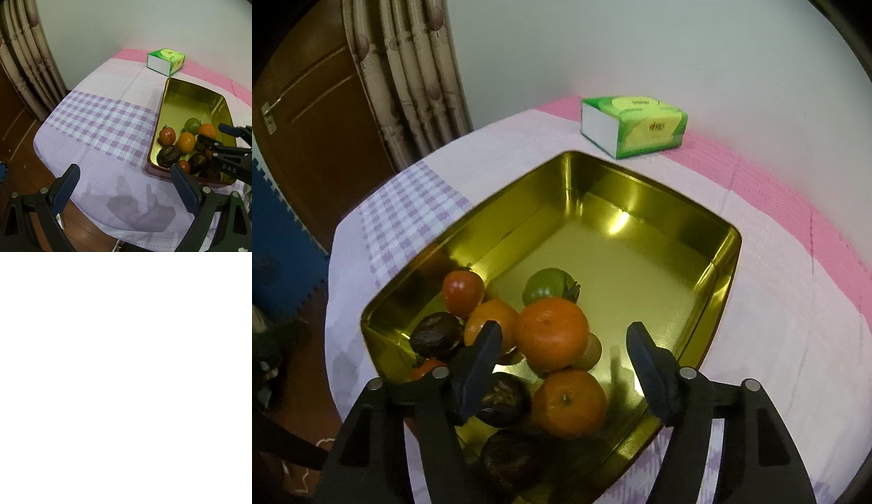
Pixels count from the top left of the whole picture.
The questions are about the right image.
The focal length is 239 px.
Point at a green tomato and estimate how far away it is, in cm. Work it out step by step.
Location: (549, 285)
Edge pixels: (523, 288), (578, 283)
Size in pixels = √((578 − 523)² + (288 − 283)²) = 55 px
Physical size ≈ 3.5 cm
Depth = focal length × physical size ÷ size in pixels = 239 × 3.5 ÷ 55 = 15.2 cm
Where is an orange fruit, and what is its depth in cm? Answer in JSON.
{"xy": [505, 313], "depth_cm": 13.9}
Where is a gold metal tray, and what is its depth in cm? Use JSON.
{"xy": [726, 248], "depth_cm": 15.5}
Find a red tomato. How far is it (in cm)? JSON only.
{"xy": [463, 293], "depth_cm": 15.2}
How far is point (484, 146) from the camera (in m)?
0.328
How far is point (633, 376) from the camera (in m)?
0.137
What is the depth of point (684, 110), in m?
0.337
